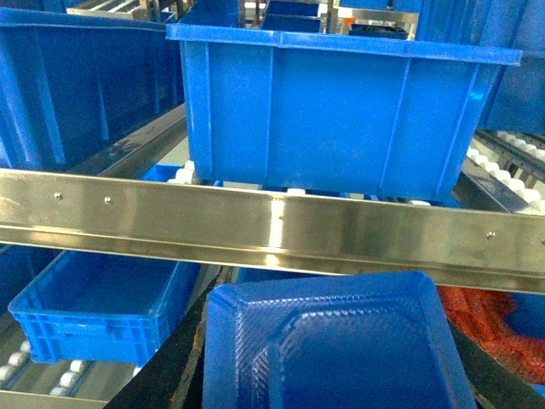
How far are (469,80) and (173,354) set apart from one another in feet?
1.238

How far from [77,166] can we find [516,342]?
0.942 metres

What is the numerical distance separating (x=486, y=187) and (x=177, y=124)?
0.487m

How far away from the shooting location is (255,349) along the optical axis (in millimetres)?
62

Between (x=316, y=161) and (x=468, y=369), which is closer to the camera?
(x=468, y=369)

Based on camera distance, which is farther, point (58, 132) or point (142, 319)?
point (142, 319)

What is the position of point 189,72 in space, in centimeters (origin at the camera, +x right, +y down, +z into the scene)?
(-9.2, -14.3, 34.7)

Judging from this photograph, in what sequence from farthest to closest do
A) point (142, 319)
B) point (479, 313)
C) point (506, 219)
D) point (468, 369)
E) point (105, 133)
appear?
point (479, 313)
point (142, 319)
point (105, 133)
point (506, 219)
point (468, 369)

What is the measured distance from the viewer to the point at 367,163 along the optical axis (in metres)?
0.387

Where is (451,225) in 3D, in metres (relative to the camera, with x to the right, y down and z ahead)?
(0.175, 0.013, 0.349)

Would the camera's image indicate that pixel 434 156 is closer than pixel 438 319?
No

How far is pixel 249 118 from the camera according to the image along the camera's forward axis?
370mm

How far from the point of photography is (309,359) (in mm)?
62

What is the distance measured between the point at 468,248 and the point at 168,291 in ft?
2.059

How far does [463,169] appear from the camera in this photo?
457mm

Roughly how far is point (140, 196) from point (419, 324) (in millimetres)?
335

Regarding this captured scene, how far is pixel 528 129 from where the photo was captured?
2.528ft

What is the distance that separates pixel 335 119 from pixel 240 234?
15.8 cm

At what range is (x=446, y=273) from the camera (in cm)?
37.6

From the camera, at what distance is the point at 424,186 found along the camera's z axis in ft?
1.303

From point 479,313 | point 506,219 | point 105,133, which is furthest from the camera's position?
point 479,313

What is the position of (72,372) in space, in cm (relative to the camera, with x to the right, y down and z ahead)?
(-46.1, 35.6, 76.1)

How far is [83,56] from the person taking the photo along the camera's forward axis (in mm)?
405
